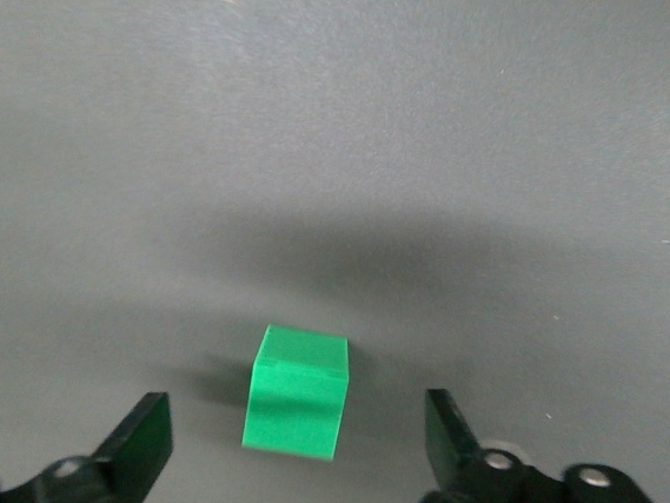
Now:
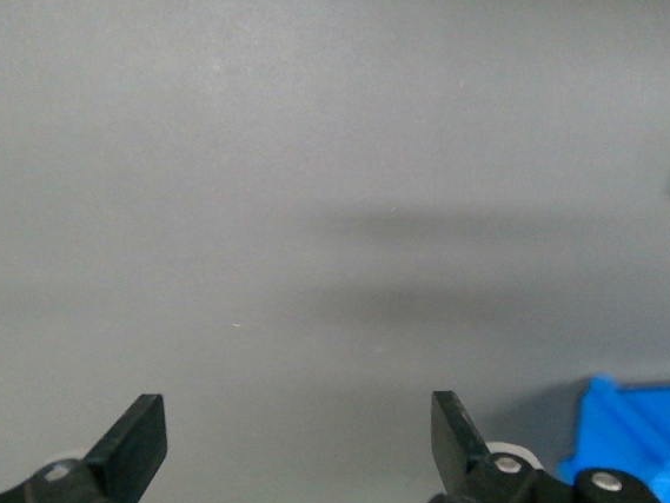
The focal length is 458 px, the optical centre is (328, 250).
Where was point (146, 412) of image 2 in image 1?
on the gripper
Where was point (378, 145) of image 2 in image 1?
[566, 273]
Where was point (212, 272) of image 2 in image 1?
hidden
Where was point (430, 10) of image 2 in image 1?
out of view
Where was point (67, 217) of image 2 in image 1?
out of view
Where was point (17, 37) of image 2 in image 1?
out of view
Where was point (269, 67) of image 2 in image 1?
[361, 21]
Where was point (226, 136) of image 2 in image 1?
[212, 162]
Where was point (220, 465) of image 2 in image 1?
out of view
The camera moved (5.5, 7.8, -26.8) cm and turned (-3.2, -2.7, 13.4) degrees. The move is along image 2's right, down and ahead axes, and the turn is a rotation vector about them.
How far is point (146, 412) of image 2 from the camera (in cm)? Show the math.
Same point in image 1: it moves with the camera, so can't triangulate
Depth ≈ 13.7 cm
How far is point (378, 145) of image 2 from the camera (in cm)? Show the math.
Same point in image 1: (566, 273)
Lens distortion: small
Without the rotation = (566, 273) rotated by (3.2, 2.7, -13.4) degrees = (590, 188)
Parallax in x = 590 − 378 = 212 px
Pixels from centre = 590 − 328 = 262 px
Depth = (focal length × move right − pixels from centre × move ahead) ÷ parallax = (458 × 5.5 − 262 × (-26.8)) ÷ 212 = (2519 − (-7021.6)) ÷ 212 = 9540.6 ÷ 212 = 45.0 cm
